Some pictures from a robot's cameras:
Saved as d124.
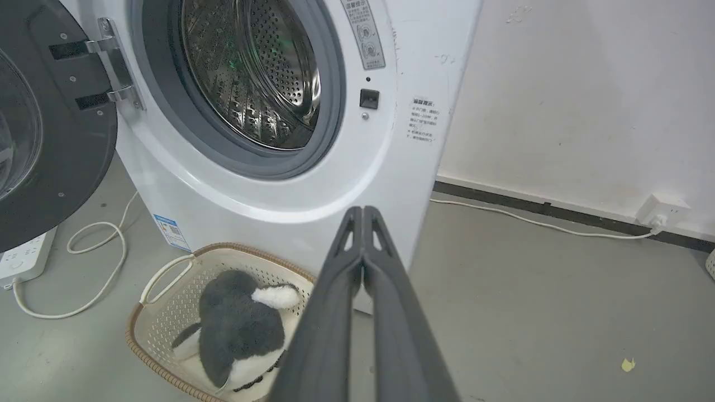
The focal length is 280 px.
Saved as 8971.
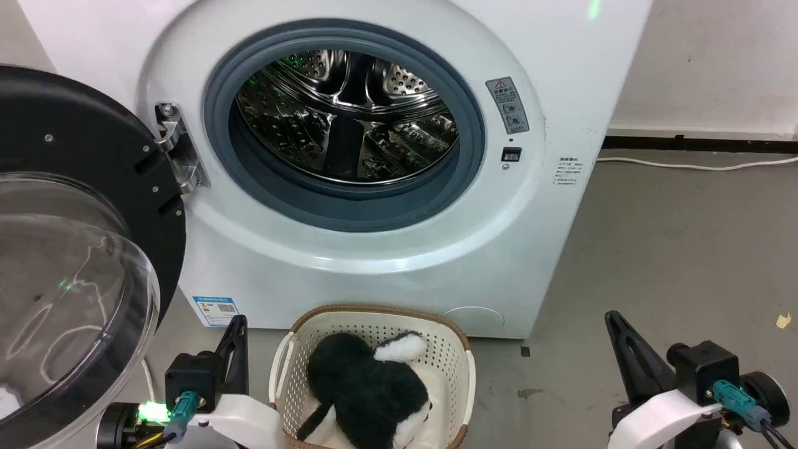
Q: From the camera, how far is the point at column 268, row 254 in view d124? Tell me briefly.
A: Approximately 56.8 cm.
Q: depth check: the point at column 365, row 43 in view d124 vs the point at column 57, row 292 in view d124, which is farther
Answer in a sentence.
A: The point at column 57, row 292 in view d124 is the farther one.
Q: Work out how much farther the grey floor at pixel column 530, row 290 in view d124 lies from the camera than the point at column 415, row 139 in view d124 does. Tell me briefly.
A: By about 37.4 cm.
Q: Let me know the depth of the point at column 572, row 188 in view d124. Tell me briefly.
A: Maybe 85.1 cm.
